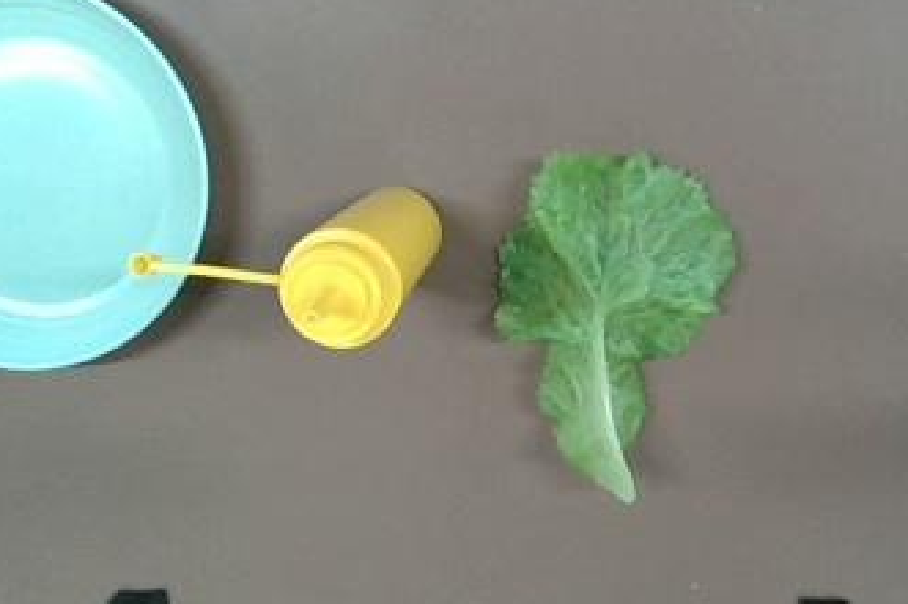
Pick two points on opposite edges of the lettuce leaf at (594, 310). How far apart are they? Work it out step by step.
Physical size ~ 13.9 cm
Opposite edges: (549, 413), (660, 165)
Size in pixels = sqrt((660 - 549)**2 + (413 - 165)**2) = 272 px
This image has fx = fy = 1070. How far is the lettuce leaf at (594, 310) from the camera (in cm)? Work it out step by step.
Distance from the camera = focal length * physical size / size in pixels = 1070 * 13.9 / 272 = 54.7 cm
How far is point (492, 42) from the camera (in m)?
0.531
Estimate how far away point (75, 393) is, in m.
0.567
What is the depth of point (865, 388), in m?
0.555
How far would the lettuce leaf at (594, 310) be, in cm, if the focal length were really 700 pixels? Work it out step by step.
Distance from the camera = focal length * physical size / size in pixels = 700 * 13.9 / 272 = 35.8 cm
